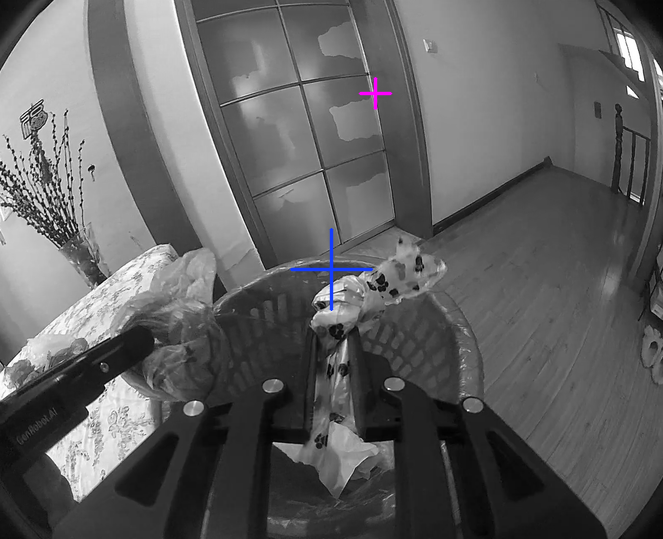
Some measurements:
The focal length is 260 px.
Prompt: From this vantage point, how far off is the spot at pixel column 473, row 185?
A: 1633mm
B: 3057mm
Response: A

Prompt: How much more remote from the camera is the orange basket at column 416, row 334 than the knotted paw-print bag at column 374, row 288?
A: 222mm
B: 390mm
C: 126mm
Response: C

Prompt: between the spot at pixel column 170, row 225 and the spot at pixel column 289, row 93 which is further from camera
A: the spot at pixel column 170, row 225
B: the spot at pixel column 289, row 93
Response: B

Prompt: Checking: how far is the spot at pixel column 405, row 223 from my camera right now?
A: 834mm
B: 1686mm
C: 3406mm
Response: B

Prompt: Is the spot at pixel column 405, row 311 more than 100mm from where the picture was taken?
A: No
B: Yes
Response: B

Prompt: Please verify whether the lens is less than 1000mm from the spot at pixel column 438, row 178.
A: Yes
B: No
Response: B

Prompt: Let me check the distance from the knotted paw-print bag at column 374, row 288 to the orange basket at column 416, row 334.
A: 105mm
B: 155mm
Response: B

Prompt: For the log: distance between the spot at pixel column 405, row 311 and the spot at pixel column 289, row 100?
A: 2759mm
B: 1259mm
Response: B

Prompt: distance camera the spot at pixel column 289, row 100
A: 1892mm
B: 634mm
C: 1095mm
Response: C

